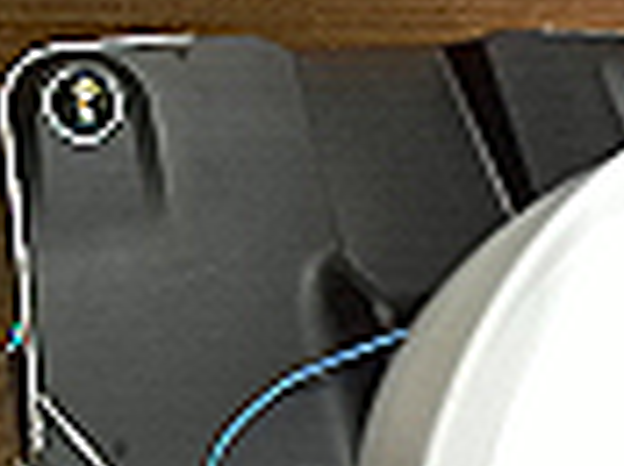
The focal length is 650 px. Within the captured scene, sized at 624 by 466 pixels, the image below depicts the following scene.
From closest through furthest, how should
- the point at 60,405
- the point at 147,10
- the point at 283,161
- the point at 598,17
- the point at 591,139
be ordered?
the point at 60,405, the point at 283,161, the point at 591,139, the point at 147,10, the point at 598,17

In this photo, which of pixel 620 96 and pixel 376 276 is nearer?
pixel 376 276

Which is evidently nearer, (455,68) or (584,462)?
(584,462)

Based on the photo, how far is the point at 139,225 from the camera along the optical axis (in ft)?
1.451

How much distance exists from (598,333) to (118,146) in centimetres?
37.2

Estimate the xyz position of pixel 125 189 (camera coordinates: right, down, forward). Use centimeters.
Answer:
(-13.2, -3.0, 44.7)

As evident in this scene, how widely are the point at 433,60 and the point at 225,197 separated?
286 mm

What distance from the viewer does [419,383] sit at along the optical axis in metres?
0.145

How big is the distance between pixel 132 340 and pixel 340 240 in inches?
7.54

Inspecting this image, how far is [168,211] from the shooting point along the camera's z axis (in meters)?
0.453

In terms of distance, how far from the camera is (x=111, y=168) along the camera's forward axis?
448 millimetres

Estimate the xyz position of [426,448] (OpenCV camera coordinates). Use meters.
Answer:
(0.024, 0.045, 0.140)

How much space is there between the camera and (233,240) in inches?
18.19

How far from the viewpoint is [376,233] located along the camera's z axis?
0.546 metres

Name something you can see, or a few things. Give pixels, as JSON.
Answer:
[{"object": "thin blue cable", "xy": [254, 412]}]

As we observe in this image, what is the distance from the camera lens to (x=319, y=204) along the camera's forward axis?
496 millimetres

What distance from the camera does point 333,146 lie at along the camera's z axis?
565mm
